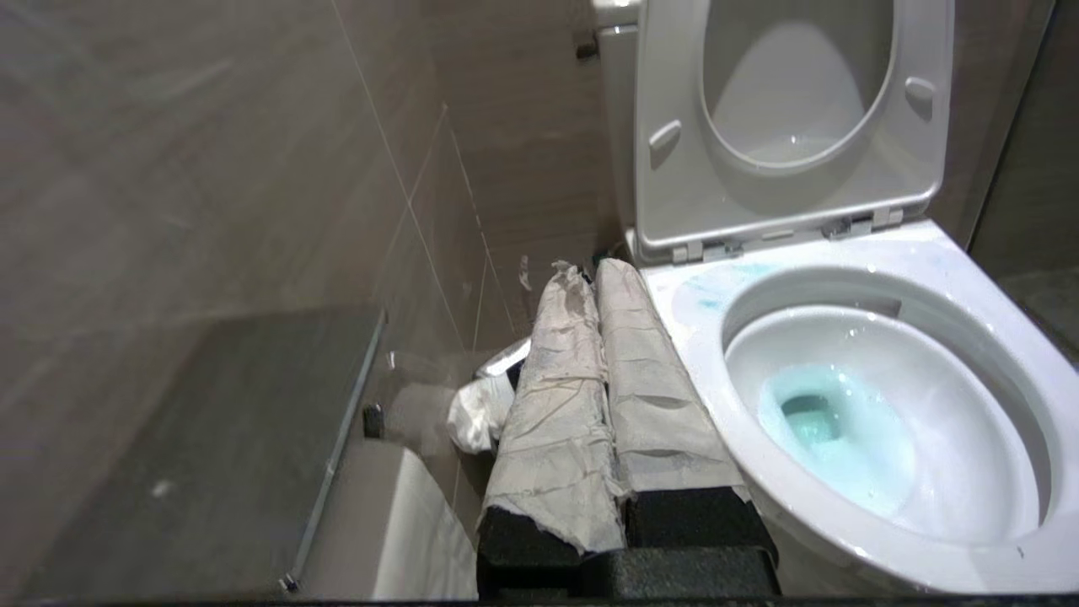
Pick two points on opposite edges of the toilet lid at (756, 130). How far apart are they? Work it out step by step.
Physical size ≈ 37.7 cm
Endpoints: (636, 130), (947, 130)
Apparent size = 947 - 636 = 311 px
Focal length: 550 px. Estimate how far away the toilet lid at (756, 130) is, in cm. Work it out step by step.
Depth = focal length * physical size / apparent size = 550 * 37.7 / 311 = 66.7 cm
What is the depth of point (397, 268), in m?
0.64
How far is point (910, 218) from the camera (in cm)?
72.0
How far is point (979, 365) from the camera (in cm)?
59.0
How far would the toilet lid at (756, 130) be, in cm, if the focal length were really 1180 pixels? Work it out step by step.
Depth = focal length * physical size / apparent size = 1180 * 37.7 / 311 = 143.0 cm
